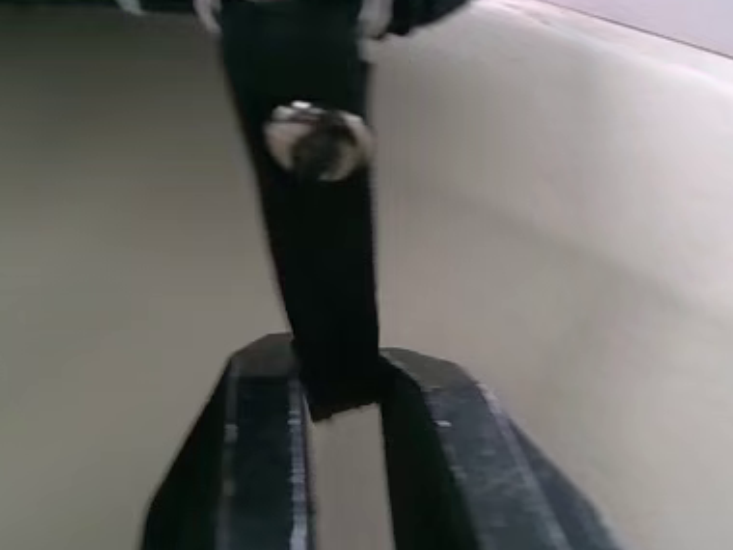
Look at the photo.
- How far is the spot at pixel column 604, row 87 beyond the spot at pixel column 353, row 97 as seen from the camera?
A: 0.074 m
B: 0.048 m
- A: 0.074 m
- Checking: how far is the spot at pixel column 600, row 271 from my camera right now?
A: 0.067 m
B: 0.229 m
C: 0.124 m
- C: 0.124 m
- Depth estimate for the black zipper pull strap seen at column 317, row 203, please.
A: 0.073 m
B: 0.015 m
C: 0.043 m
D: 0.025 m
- A: 0.073 m
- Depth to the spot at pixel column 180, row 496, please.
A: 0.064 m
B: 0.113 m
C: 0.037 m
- A: 0.064 m
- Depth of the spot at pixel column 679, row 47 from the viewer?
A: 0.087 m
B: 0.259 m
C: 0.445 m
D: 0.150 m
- D: 0.150 m
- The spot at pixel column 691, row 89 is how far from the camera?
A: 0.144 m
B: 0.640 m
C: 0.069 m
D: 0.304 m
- A: 0.144 m
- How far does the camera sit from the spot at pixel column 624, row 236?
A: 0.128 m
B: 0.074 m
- A: 0.128 m
